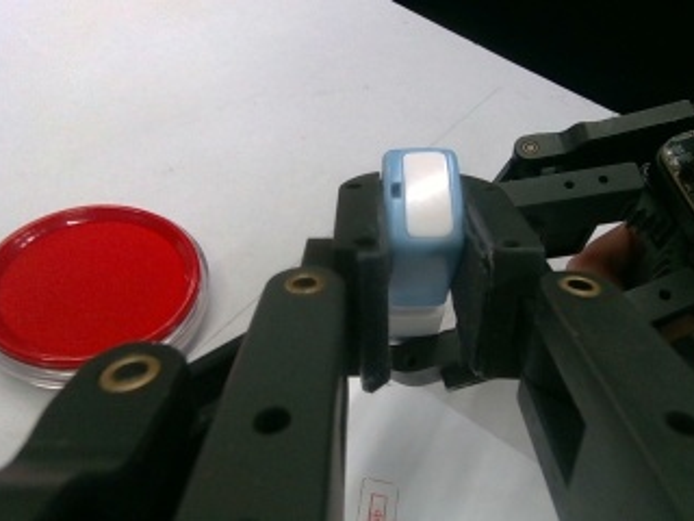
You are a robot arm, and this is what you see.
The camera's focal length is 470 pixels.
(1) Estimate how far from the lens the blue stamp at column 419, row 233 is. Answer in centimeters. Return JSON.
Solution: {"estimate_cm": 9.7}
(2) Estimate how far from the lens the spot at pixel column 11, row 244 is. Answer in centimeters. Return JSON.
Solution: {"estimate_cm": 18.5}
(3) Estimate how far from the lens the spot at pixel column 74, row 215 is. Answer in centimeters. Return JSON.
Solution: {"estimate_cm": 20.0}
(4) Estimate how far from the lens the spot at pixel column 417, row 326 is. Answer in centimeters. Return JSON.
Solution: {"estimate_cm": 12.5}
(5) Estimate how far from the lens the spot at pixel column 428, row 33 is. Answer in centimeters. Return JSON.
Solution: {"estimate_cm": 43.5}
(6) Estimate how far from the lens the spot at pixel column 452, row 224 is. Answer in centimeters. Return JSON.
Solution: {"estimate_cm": 9.7}
